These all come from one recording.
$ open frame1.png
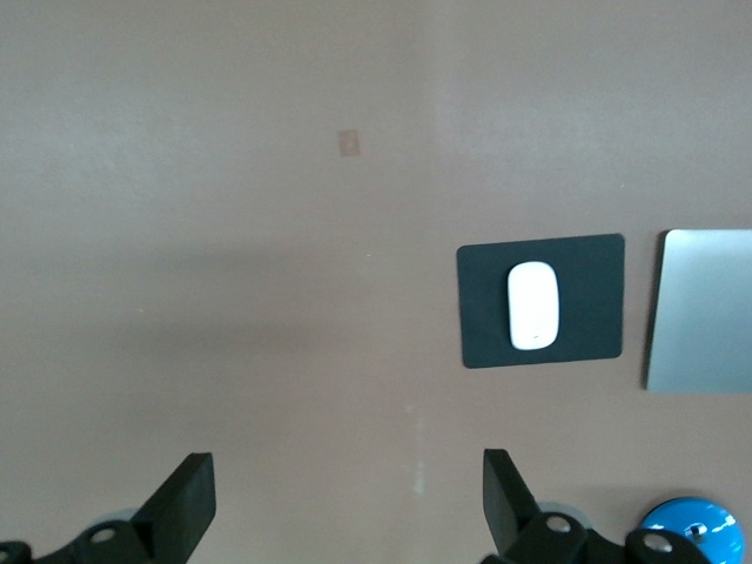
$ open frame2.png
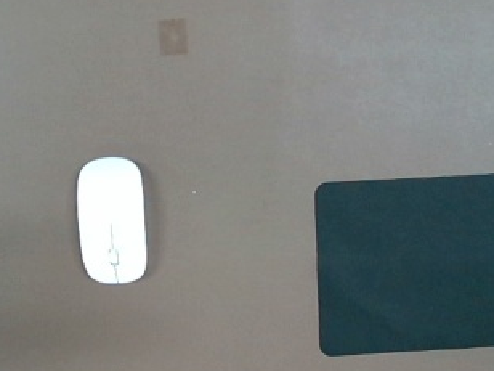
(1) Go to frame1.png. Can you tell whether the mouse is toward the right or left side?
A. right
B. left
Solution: A
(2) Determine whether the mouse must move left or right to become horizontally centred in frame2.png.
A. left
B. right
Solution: B
